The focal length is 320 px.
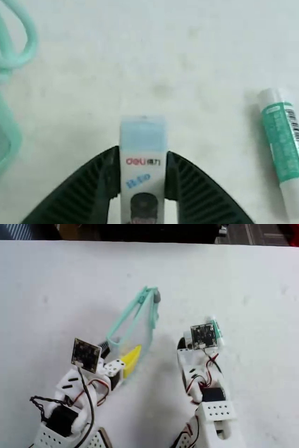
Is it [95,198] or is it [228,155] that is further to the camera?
[228,155]

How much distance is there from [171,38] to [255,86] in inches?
2.90

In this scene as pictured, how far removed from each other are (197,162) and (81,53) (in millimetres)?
117

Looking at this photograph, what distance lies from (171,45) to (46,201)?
6.75 inches

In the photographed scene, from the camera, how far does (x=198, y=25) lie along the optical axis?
0.26 metres

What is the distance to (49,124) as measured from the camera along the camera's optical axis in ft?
0.67

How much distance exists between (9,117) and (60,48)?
2.59 inches

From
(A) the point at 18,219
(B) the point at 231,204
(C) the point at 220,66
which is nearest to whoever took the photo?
(B) the point at 231,204

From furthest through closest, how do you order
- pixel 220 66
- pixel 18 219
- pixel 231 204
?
pixel 220 66 → pixel 18 219 → pixel 231 204

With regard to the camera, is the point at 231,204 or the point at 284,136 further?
the point at 284,136

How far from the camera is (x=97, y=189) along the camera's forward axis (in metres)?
0.11

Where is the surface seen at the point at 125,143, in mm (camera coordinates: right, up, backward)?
(-9, -12, -122)

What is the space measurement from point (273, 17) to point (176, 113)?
0.12m

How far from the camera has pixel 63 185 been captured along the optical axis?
10.9cm

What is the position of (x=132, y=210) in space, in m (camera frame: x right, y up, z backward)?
(-0.007, -0.039, -0.124)

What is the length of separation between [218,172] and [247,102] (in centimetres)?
5.8

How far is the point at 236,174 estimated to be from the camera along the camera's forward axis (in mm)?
190

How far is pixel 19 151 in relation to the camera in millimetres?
195

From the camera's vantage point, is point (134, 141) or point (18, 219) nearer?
point (134, 141)

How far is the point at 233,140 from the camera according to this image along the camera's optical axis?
20.3 cm

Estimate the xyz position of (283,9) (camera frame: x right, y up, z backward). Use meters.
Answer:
(0.113, 0.087, -0.268)

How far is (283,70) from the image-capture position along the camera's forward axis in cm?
23.4

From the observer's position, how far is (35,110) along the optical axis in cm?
21.0
